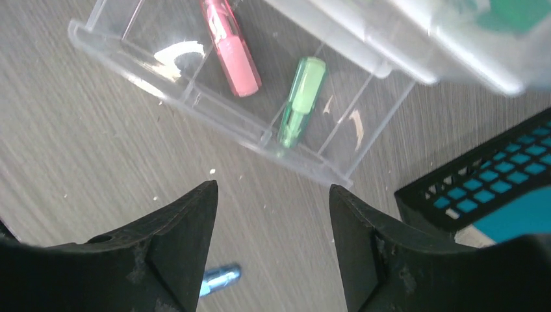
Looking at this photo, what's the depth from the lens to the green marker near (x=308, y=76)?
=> About 9.8 in from the camera.
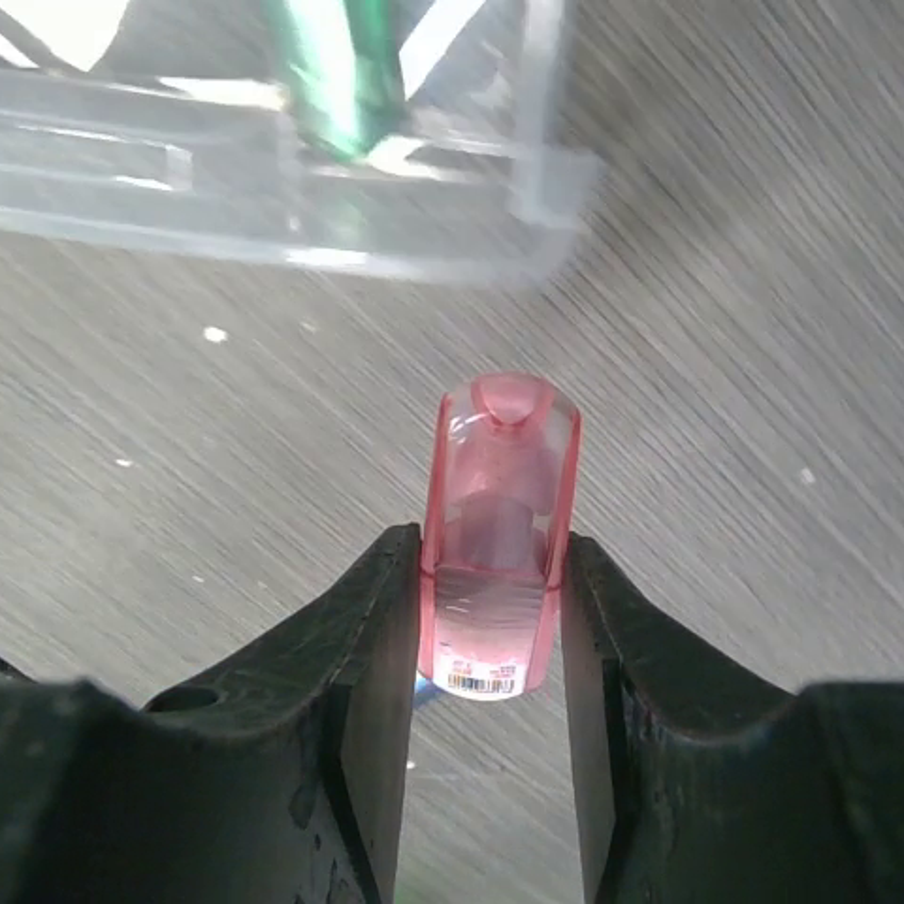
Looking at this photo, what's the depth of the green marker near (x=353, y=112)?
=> About 7.1 in from the camera.
